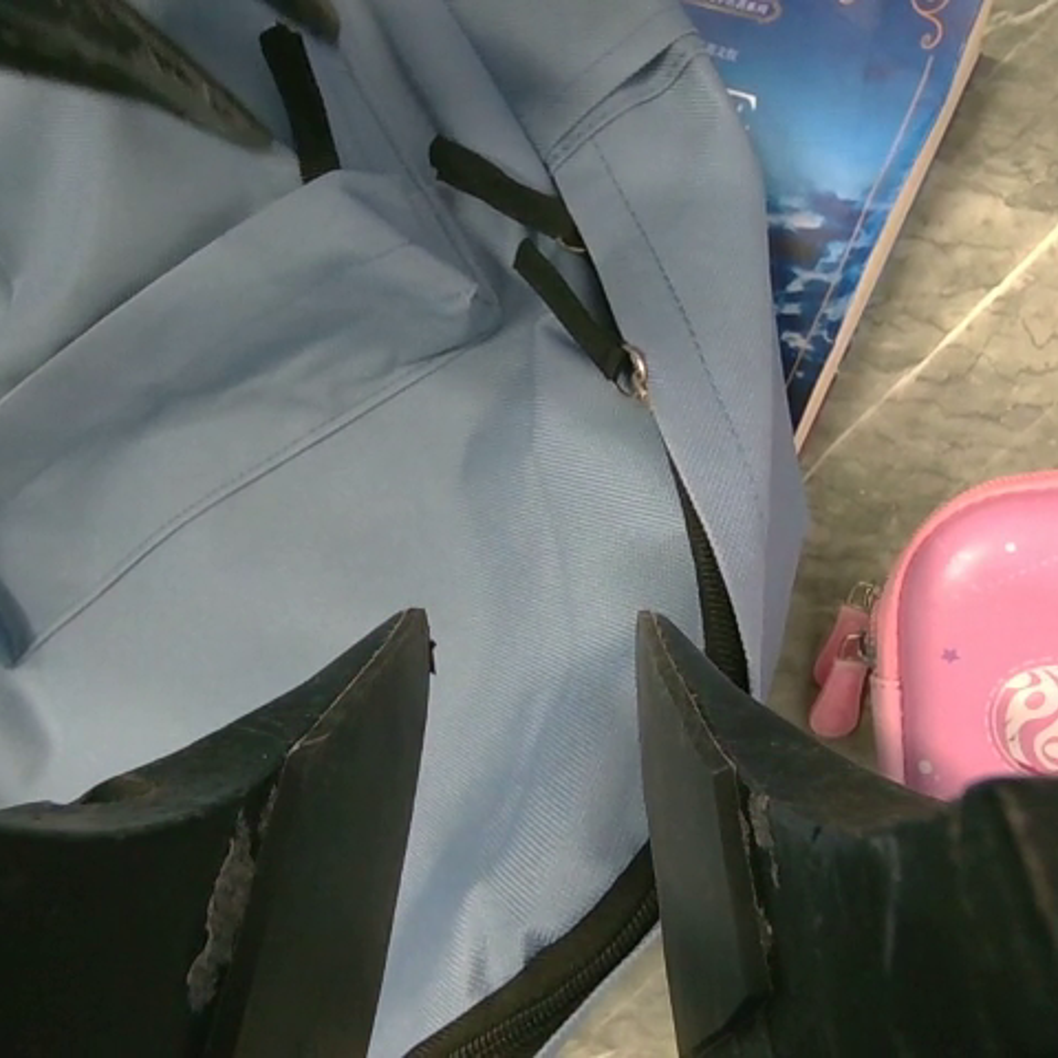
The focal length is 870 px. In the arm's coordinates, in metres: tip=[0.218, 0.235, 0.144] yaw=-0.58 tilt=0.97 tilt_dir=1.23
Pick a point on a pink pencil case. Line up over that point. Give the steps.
Pink pencil case: pixel (1054, 629)
Going straight down, the gripper lands at: (618, 617)
Offset right in the picture ≈ 0.099 m
Offset up in the picture ≈ -0.003 m
Picture right, in the arm's axes = (cos(yaw), sin(yaw)) = (cos(-0.58), sin(-0.58)) = (0.836, -0.548)
Picture up, in the arm's axes = (-sin(yaw), cos(yaw)) = (0.548, 0.836)
Move = offset right × picture right + offset up × picture up = 0.099 × (0.836, -0.548) + (-0.003) × (0.548, 0.836) = (0.081, -0.057) m
New position = tip + move = (0.218, 0.235) + (0.081, -0.057) = (0.299, 0.178) m
Length of the move = √(0.081² + (-0.057)²) = 0.099 m
Already lined up (within 0.02 m)? 0.099 ≥ 0.02, so no
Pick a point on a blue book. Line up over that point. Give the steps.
Blue book: pixel (843, 87)
Going straight down, the gripper lands at: (618, 617)
Offset right in the picture ≈ 0.052 m
Offset up in the picture ≈ 0.144 m
Picture right, in the arm's axes = (cos(yaw), sin(yaw)) = (cos(-0.58), sin(-0.58)) = (0.836, -0.548)
Picture up, in the arm's axes = (-sin(yaw), cos(yaw)) = (0.548, 0.836)
Move = offset right × picture right + offset up × picture up = 0.052 × (0.836, -0.548) + 0.144 × (0.548, 0.836) = (0.122, 0.092) m
New position = tip + move = (0.218, 0.235) + (0.122, 0.092) = (0.340, 0.327) m
Length of the move = √(0.122² + 0.092²) = 0.153 m
Already lined up (within 0.02 m)? 0.153 ≥ 0.02, so no
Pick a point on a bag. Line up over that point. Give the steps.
Bag: pixel (197, 406)
Going straight down, the gripper lands at: (618, 617)
Offset right in the picture ≈ -0.135 m
Offset up in the picture ≈ 0.060 m
Picture right, in the arm's axes = (cos(yaw), sin(yaw)) = (cos(-0.58), sin(-0.58)) = (0.836, -0.548)
Picture up, in the arm's axes = (-sin(yaw), cos(yaw)) = (0.548, 0.836)
Move = offset right × picture right + offset up × picture up = -0.135 × (0.836, -0.548) + 0.060 × (0.548, 0.836) = (-0.080, 0.124) m
New position = tip + move = (0.218, 0.235) + (-0.080, 0.124) = (0.138, 0.359) m
Length of the move = √((-0.080)² + 0.124²) = 0.148 m
Already lined up (within 0.02 m)? 0.148 ≥ 0.02, so no
